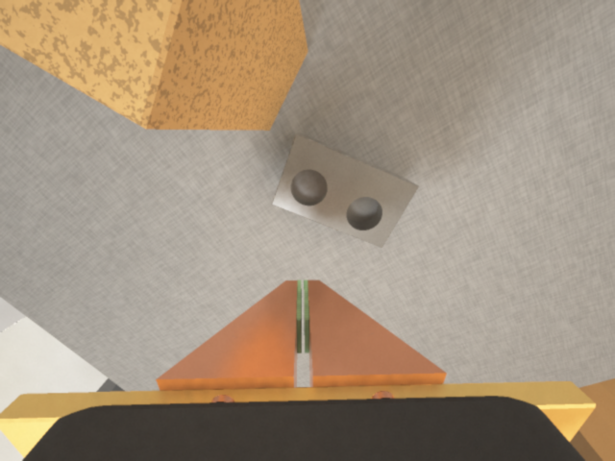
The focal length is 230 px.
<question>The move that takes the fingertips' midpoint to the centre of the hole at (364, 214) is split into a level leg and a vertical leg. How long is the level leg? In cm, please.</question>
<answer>3.9</answer>
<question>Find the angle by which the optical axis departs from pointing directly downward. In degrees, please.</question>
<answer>23</answer>
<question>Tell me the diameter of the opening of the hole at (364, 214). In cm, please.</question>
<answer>2.2</answer>
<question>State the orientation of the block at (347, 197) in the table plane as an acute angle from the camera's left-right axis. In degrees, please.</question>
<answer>22</answer>
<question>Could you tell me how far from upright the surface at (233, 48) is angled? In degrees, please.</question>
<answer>0</answer>
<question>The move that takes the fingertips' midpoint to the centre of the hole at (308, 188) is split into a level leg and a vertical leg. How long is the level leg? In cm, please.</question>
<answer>3.5</answer>
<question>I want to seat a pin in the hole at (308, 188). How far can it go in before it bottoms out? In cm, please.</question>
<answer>0.8</answer>
